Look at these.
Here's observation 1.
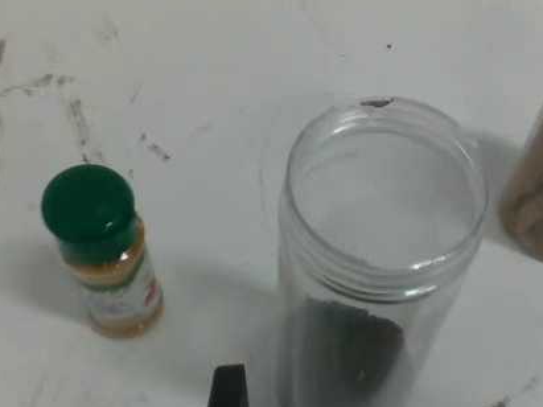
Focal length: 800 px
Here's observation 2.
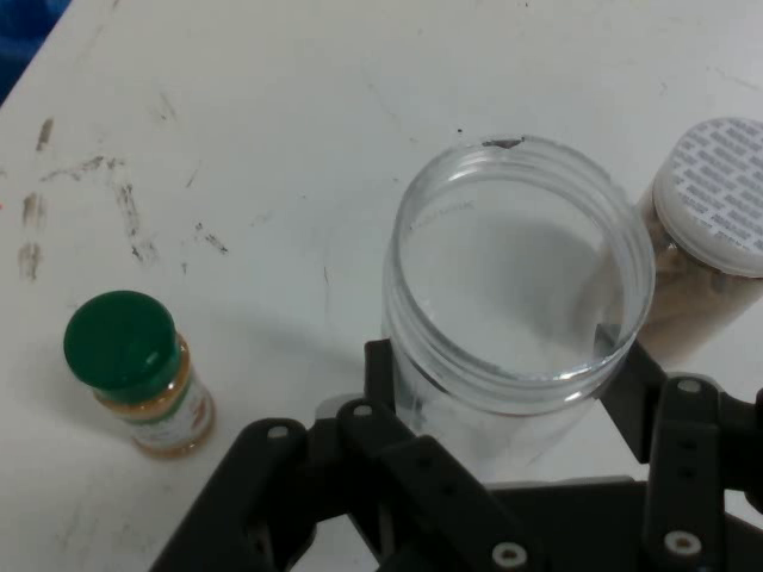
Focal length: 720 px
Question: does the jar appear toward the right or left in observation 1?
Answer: right

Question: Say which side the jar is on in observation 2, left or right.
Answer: left

